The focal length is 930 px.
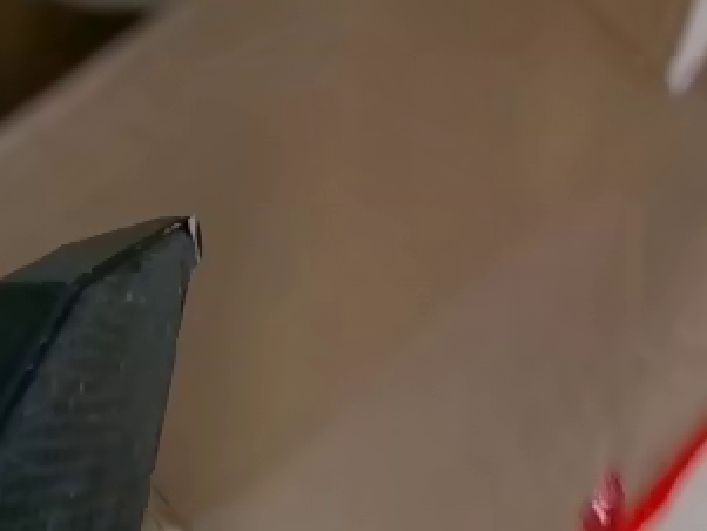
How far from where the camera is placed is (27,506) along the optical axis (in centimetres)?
6.9

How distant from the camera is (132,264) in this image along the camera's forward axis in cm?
8.8

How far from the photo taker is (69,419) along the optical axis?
75 millimetres

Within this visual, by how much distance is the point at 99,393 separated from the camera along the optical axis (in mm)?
80

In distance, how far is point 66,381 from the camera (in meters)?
0.074

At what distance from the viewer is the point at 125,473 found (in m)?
0.086
